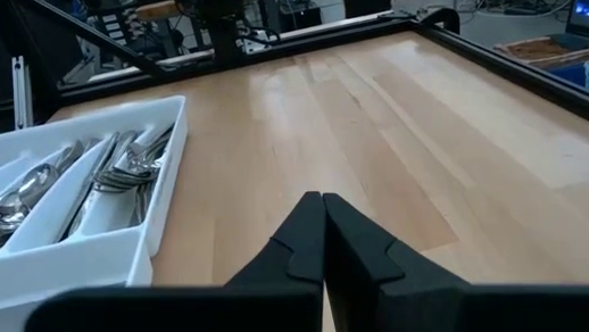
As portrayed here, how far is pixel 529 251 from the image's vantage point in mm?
260

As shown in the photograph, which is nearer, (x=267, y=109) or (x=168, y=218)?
(x=168, y=218)

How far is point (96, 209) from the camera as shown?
31.6 centimetres

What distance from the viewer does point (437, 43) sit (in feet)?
2.083

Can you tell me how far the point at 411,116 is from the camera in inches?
17.18

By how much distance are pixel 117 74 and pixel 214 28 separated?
0.236 metres

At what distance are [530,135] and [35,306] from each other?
464 millimetres

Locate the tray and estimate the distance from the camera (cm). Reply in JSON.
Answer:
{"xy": [36, 276], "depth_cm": 28.2}

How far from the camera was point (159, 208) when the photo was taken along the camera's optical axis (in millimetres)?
328

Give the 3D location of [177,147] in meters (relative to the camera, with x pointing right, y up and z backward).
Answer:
(-0.134, 0.022, -0.422)

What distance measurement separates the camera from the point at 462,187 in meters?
0.323

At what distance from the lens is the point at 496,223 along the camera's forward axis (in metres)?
0.285

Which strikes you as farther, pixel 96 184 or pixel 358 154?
pixel 358 154

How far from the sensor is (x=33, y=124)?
1.934 feet

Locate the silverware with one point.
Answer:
(93,180)

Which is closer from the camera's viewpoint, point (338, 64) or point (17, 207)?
point (17, 207)

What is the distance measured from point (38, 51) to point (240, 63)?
347mm

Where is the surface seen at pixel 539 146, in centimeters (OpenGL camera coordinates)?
(23.1, 1.9, -35.3)
